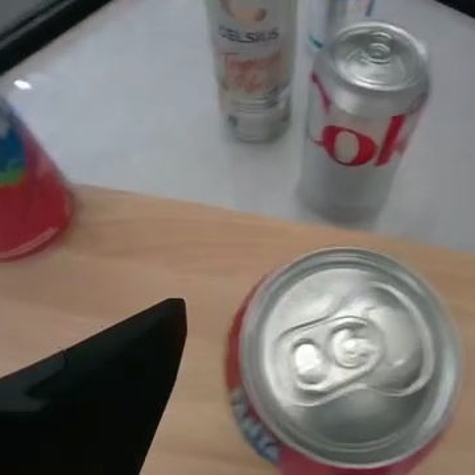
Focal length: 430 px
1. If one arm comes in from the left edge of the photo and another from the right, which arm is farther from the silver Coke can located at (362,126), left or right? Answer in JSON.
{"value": "left"}
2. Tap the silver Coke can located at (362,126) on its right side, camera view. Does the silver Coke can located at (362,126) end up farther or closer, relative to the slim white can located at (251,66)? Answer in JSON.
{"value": "closer"}
